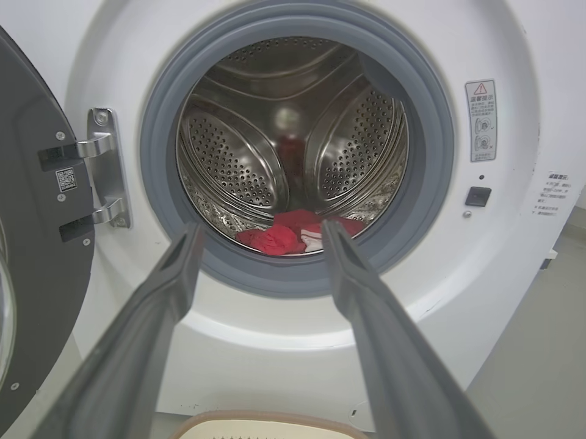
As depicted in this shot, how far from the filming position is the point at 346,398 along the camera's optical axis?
1.631 ft

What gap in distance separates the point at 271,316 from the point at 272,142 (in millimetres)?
419

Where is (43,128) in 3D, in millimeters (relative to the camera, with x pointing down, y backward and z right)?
(-77, -233, -213)

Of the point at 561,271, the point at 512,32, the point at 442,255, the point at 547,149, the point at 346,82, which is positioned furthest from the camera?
the point at 561,271

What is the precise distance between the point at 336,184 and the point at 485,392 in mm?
563

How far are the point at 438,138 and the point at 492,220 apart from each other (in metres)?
0.123

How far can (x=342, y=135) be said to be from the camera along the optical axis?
0.715 m

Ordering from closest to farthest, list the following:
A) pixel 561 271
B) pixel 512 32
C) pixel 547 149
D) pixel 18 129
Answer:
pixel 18 129 < pixel 512 32 < pixel 547 149 < pixel 561 271

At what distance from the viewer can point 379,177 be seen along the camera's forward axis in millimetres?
743

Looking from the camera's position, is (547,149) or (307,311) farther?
(307,311)

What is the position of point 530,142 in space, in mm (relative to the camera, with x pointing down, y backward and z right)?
(-76, -306, 233)

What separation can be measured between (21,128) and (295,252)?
0.384 m

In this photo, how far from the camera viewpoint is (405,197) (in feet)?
1.241

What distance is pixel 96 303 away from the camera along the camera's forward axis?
39.5cm

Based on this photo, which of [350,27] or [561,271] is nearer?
[350,27]

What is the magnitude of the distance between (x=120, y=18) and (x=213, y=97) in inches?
16.02

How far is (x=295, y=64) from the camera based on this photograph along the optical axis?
61.6cm

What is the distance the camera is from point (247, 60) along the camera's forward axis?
0.600 metres

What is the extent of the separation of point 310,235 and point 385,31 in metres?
0.336

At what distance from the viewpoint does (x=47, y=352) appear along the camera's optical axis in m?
0.289

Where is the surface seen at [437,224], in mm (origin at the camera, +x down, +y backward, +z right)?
(5, -366, 168)

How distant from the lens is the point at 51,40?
24.8cm

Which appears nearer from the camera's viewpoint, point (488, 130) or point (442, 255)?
point (488, 130)
